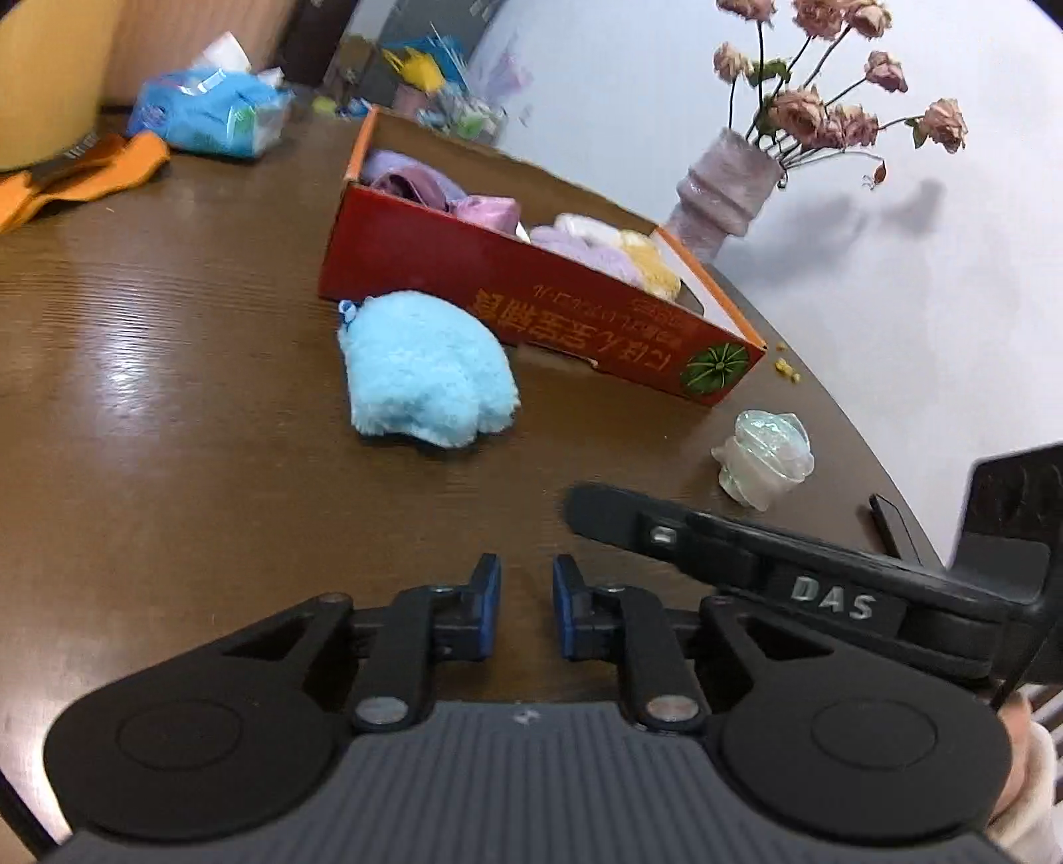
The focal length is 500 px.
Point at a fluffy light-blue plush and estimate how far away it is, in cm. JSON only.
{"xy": [426, 369], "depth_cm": 19.3}
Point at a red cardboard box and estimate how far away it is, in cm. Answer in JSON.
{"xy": [532, 300], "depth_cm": 27.7}
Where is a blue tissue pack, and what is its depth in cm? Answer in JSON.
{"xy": [213, 113], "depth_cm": 27.2}
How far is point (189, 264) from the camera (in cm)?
21.3
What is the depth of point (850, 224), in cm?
66.8
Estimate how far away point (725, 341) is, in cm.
33.6
